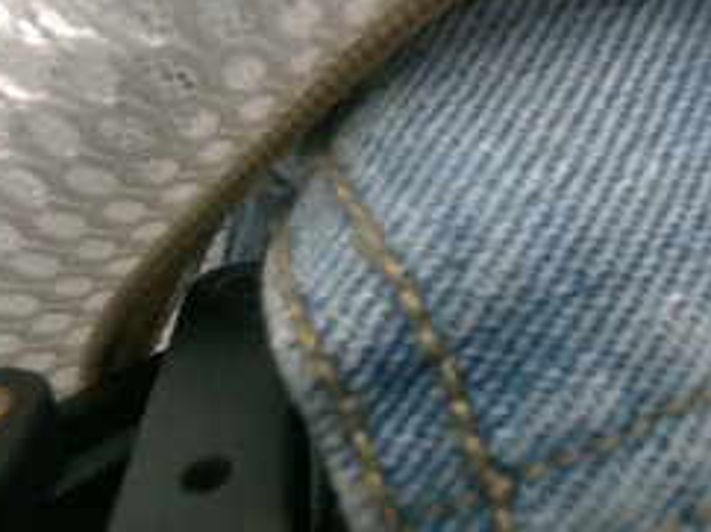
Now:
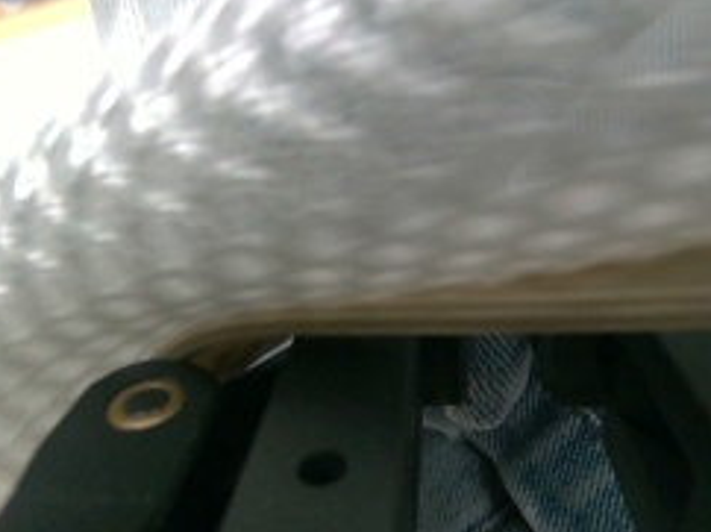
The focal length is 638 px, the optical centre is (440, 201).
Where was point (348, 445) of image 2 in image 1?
on the gripper
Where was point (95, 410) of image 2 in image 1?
on the gripper
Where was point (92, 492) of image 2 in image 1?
on the gripper
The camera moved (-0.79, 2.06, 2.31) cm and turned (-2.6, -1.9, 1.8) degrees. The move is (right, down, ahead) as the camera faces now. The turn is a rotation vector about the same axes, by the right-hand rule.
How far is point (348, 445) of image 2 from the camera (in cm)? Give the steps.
In image 1: it moves with the camera, so can't triangulate
Depth by eye ≈ 6.0 cm
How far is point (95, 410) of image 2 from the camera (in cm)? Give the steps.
In image 1: it moves with the camera, so can't triangulate
Depth by eye ≈ 6.6 cm
